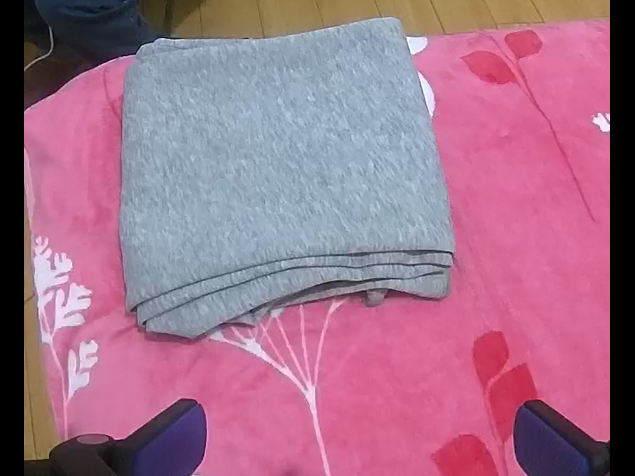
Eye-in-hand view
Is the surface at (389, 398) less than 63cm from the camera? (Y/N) Y.
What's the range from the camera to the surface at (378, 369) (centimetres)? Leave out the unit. 41.3
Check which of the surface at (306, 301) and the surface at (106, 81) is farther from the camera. surface at (106, 81)
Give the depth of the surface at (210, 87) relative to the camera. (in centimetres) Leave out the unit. 44.4
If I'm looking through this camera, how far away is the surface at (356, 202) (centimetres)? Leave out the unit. 40.8
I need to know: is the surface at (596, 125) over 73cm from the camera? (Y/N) N.
